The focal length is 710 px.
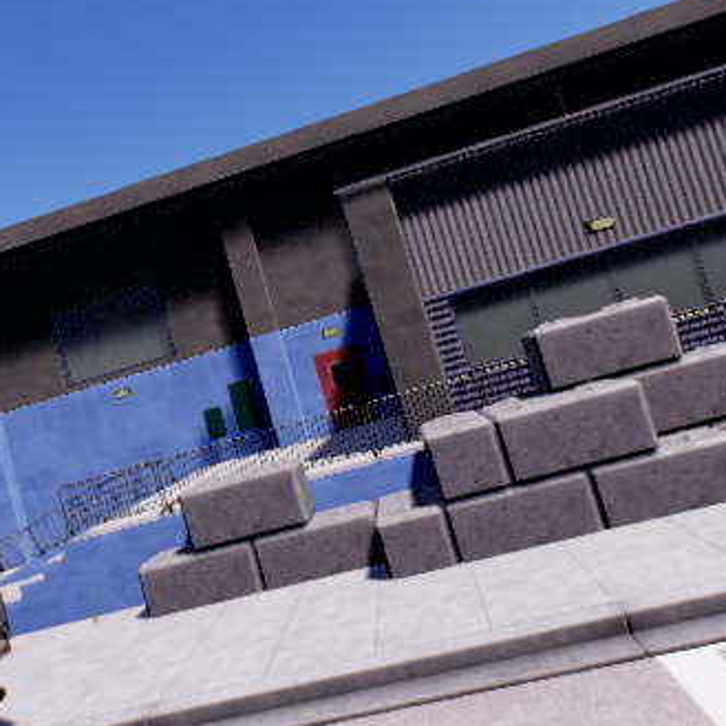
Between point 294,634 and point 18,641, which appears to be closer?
point 294,634

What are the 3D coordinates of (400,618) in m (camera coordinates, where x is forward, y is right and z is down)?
(8.55, 0.39, 3.01)

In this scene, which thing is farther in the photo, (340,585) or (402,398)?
(402,398)

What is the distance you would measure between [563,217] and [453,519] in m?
6.61

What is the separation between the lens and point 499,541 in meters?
10.1

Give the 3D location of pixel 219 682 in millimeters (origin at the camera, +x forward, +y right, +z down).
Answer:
(7906, -1646, 3581)

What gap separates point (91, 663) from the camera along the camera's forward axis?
9750 mm

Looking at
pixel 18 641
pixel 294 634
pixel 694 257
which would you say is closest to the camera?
pixel 294 634

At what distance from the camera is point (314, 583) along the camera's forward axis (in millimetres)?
10979

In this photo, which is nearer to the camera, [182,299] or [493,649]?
[493,649]

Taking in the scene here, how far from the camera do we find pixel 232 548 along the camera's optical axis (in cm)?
1126

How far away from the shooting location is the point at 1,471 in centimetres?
2217

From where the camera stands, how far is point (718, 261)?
13.8 metres

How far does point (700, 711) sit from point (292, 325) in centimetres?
1732

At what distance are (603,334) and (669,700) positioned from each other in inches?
235

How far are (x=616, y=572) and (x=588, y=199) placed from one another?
773 cm

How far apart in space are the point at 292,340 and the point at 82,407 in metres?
7.41

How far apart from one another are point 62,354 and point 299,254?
8.64 m

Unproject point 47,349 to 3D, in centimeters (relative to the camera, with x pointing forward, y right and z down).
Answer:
(2262, -1066, -45)

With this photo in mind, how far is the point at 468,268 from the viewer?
13.8 m

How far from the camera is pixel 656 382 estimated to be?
11.0 meters

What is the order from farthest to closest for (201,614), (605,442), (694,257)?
(694,257)
(201,614)
(605,442)

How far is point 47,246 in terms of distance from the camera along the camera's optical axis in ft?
73.9
